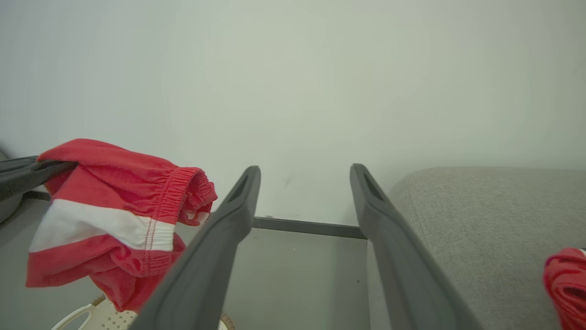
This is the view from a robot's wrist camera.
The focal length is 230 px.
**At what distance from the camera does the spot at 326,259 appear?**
about 59.2 centimeters

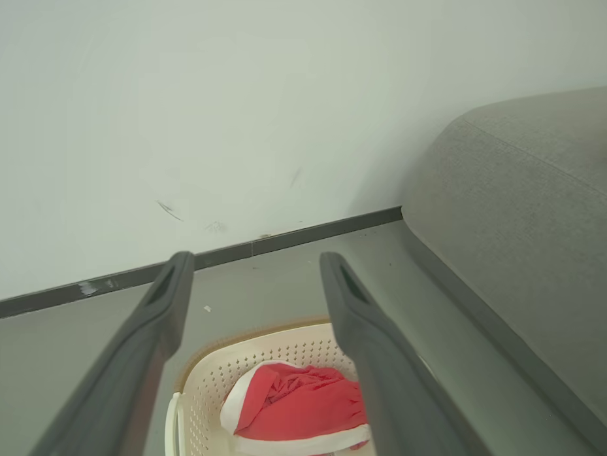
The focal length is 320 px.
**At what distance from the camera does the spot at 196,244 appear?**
about 64.3 centimeters

